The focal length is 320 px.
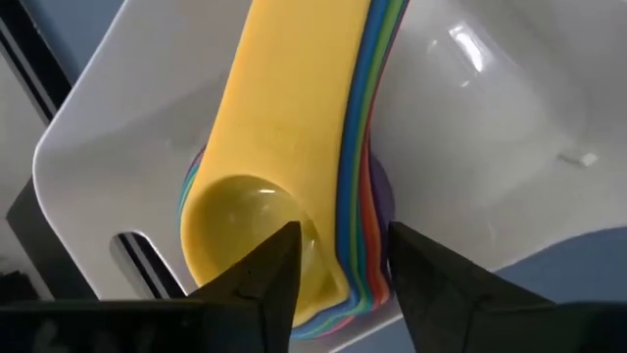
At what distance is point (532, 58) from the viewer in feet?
0.422

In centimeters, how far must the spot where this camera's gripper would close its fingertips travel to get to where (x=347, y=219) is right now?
1.5

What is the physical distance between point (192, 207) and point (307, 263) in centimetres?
4.2

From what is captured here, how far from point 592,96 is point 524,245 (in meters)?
0.067

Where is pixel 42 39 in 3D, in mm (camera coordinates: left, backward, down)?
(211, -242, -108)

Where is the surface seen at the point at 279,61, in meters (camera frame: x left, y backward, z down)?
(0.011, -0.093, -0.035)

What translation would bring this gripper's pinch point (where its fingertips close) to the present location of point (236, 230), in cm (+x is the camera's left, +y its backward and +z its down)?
(3.9, -0.5, -0.1)

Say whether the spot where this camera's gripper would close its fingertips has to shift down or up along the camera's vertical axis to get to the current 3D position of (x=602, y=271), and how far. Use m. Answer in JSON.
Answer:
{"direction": "down", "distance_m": 0.020}

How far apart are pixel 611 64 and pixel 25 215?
1.371 ft

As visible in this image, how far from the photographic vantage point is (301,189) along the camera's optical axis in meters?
0.095

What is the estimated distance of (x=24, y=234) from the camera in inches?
11.54

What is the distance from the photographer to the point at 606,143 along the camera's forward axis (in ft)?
0.408

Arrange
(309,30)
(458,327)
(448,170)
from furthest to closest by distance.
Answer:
(448,170) > (309,30) > (458,327)

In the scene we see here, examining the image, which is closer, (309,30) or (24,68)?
(309,30)

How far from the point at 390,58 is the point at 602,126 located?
9.0cm

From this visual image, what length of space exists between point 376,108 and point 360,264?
8.4cm

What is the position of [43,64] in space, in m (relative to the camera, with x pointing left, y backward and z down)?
(0.204, -0.235, -0.087)

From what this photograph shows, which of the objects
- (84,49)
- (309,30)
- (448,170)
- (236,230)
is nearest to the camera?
(309,30)

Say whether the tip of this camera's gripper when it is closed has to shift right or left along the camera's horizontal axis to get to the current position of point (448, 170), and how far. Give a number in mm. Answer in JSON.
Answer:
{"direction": "right", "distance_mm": 52}

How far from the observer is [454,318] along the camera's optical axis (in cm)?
6.4

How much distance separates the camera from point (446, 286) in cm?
6.7

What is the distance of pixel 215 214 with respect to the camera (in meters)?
0.111

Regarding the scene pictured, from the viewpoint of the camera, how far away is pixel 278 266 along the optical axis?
72 mm

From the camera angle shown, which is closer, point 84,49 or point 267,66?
point 267,66

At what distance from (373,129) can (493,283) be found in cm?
10.6

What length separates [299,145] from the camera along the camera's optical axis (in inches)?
3.70

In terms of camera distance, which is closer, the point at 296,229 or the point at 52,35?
the point at 296,229
